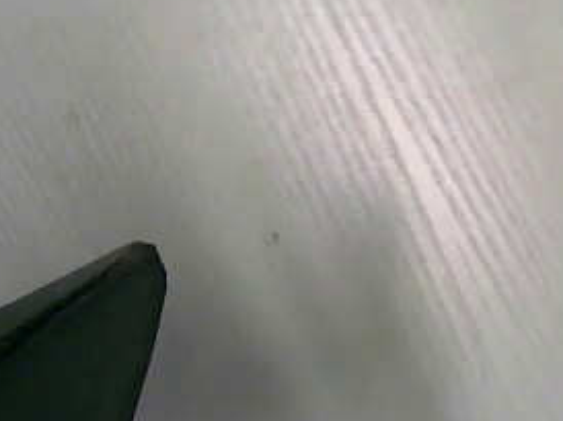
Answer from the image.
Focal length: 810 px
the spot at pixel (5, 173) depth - 255 mm
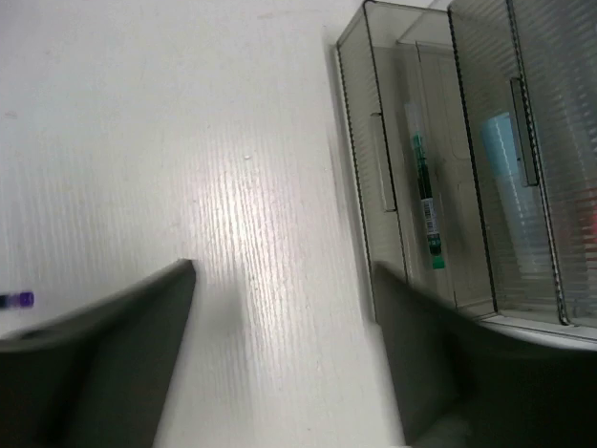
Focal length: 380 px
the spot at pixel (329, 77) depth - 314 mm
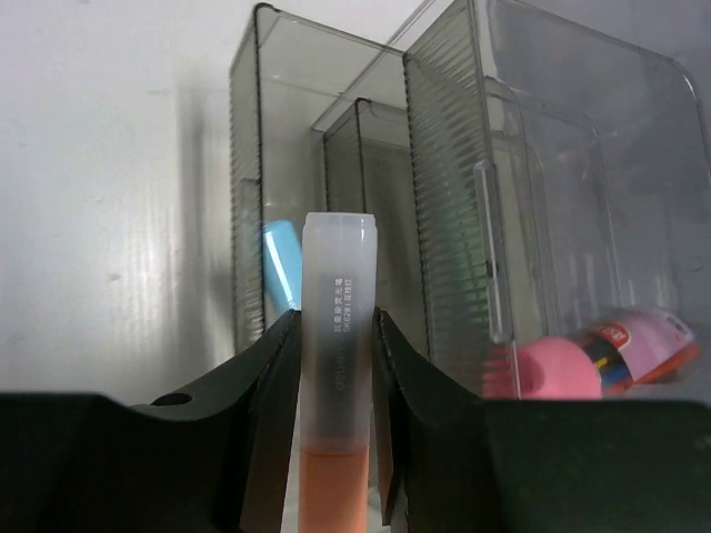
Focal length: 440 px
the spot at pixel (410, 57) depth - 225 mm
